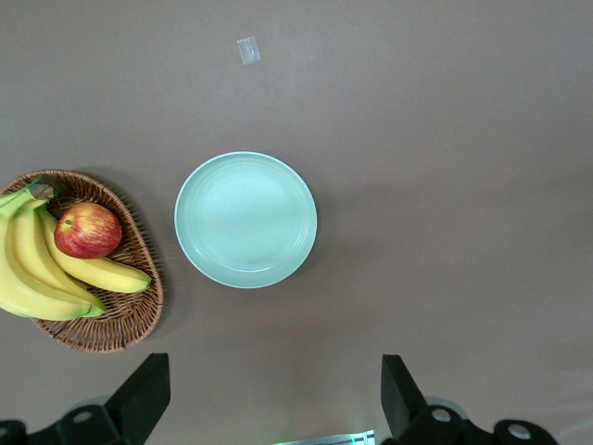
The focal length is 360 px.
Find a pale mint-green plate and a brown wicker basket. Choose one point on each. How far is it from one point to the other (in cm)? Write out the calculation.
Pale mint-green plate: at (246, 219), depth ≈ 51.7 cm
Brown wicker basket: at (119, 328), depth ≈ 54.3 cm
Offset across the image ≈ 25.8 cm
Depth offset = 54.3 - 51.7 = 2.6 cm
Distance = √(offset across the image² + depth offset²) = √(25.8² + 2.6²) = 25.9 cm
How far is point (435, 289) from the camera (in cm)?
55.7
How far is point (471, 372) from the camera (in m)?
0.598
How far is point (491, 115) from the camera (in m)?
0.490
